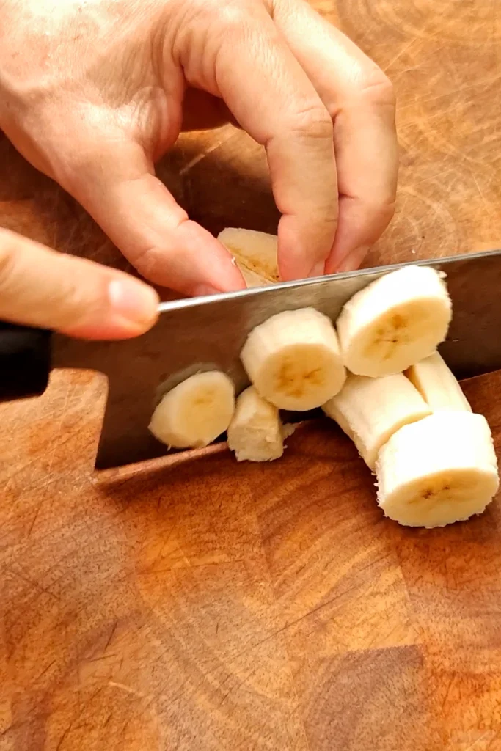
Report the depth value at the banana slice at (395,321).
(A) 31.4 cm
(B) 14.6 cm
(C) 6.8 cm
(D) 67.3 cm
(A)

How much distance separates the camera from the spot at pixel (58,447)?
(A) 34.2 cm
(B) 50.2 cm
(A)

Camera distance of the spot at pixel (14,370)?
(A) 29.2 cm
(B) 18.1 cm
(A)

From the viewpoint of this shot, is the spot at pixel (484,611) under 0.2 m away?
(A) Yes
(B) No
(B)

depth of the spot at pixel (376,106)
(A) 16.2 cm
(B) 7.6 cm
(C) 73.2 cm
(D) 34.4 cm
(D)

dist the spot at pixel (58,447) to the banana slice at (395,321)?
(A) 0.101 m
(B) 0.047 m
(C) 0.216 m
(A)

